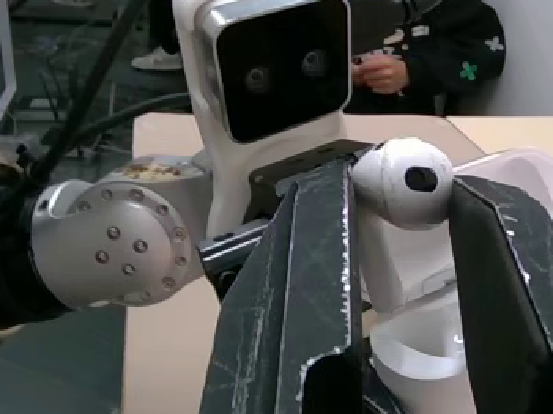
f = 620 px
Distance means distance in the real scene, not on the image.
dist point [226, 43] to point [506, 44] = 1.263 m.
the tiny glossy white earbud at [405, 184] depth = 0.094 m.
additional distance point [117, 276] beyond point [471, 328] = 0.185 m.
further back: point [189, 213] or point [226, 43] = Point [189, 213].
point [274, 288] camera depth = 0.068 m.
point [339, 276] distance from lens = 0.067 m.
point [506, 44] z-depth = 1.279 m.
